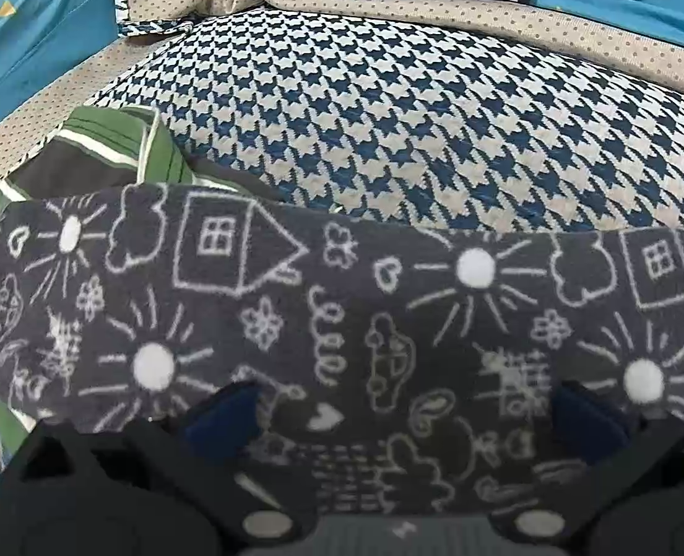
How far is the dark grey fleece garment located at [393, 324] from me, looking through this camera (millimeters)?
173mm.
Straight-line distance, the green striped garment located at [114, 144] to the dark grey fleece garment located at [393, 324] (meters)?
0.175m.
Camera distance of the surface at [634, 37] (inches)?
9.5in.
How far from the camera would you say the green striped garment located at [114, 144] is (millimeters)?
220mm.
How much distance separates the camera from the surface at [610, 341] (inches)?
5.9in.
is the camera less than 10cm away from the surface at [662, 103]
No.
